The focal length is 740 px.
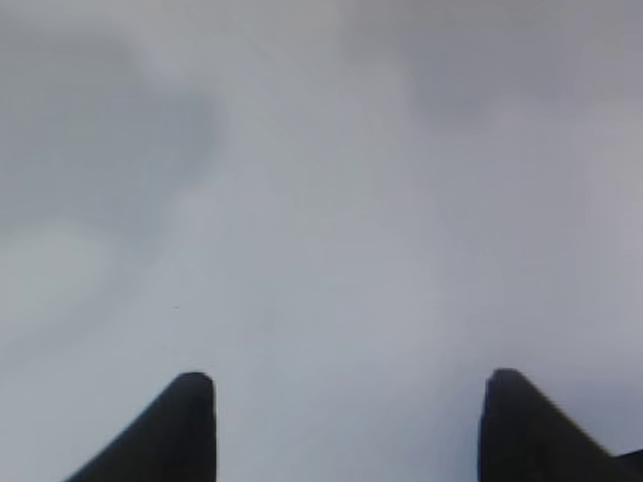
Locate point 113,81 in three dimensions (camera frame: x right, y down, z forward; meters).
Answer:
(-0.069, -0.053, 0.245)

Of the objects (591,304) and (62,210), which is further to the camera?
(591,304)

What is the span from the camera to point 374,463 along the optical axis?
28.3cm

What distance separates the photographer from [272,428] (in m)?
0.273

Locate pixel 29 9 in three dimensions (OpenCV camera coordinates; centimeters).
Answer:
(-9.3, -7.4, 23.8)

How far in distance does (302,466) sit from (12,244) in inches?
5.10

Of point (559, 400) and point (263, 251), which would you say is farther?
point (559, 400)

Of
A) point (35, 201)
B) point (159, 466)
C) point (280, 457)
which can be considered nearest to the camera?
point (159, 466)

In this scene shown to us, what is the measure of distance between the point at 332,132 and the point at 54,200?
0.096 m

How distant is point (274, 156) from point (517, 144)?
9.1 centimetres

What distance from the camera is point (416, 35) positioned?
260 mm

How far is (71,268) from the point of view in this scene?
25.2 cm

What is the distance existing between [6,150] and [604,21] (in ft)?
0.706

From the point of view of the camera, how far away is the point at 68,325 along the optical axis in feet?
0.834

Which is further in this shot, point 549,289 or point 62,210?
point 549,289

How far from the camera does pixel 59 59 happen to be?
0.791 ft

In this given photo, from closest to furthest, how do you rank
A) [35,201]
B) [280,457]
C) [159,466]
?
[159,466], [35,201], [280,457]

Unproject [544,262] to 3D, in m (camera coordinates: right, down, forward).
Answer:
(0.086, 0.008, 0.283)

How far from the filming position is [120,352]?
0.849ft

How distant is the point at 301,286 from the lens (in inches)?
10.51

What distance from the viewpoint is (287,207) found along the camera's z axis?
262mm

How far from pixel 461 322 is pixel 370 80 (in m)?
0.097

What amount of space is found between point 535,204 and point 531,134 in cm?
2.7
